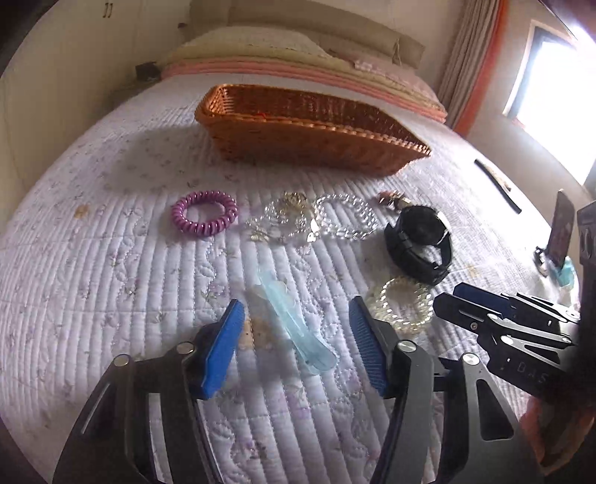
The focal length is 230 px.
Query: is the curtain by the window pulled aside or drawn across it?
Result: pulled aside
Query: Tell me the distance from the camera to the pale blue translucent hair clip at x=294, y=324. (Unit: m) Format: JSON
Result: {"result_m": 0.13}
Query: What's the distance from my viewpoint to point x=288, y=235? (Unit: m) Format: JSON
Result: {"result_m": 0.18}
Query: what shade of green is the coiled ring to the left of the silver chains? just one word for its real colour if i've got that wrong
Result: purple
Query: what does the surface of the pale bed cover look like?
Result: it's quilted with wavy stitched lines and has small faded floral marks.
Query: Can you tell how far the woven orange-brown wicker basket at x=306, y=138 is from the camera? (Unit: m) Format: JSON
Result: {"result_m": 0.21}
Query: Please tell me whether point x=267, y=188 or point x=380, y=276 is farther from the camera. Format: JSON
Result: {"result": "point x=267, y=188"}
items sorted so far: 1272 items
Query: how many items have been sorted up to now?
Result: 1272 items have been sorted so far.
